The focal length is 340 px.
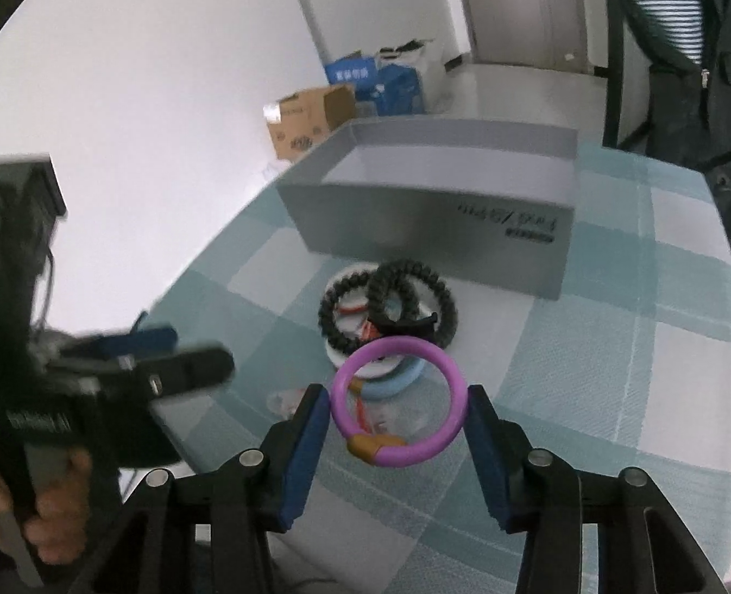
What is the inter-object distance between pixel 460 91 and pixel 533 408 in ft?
6.189

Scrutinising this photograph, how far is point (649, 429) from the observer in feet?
0.330

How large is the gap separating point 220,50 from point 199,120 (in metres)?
0.251

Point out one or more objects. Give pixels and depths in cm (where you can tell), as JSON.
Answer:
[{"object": "dark jacket", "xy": [714, 65]}, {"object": "open grey box", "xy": [443, 217], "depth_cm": 16.2}, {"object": "purple ring bracelet", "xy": [457, 391]}]

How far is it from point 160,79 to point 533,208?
3.530 ft

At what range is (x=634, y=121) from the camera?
2.481ft

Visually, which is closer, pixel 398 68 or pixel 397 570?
pixel 397 570

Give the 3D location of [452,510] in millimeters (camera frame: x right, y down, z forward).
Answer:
(34, 87, 114)

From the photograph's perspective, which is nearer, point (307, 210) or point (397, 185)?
point (397, 185)

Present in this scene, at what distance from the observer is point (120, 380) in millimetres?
92

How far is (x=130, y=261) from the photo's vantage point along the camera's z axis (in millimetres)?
840

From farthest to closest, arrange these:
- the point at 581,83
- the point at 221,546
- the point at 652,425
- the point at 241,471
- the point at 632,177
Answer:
the point at 581,83
the point at 632,177
the point at 652,425
the point at 241,471
the point at 221,546

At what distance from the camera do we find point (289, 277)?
23.9 cm

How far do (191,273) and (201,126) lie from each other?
2.807ft

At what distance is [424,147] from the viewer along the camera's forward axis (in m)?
0.238

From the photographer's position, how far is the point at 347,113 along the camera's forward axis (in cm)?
95.1

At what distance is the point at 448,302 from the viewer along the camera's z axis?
172 millimetres

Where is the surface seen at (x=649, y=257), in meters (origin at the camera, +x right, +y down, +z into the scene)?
(0.179, -0.027, 0.155)
